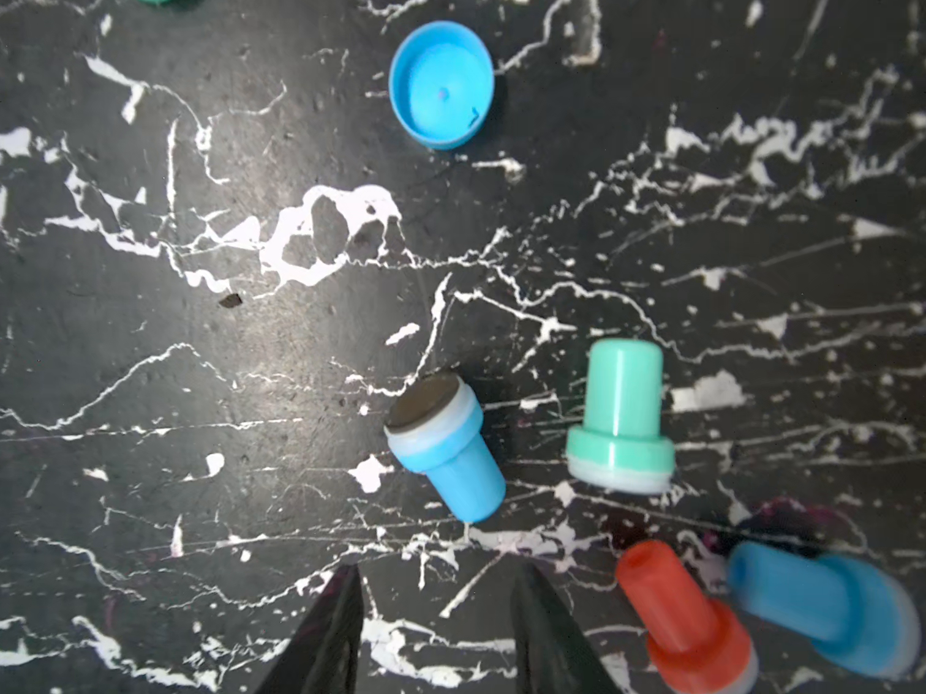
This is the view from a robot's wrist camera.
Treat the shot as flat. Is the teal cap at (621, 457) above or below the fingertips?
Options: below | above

above

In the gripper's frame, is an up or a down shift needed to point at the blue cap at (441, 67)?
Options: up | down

up

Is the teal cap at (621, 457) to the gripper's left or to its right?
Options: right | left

right

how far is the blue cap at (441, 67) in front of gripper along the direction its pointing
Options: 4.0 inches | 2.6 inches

2.6 inches

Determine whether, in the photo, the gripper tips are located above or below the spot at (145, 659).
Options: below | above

above

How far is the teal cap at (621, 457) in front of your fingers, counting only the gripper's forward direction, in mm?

15 millimeters

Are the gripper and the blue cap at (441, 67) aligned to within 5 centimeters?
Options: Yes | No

No

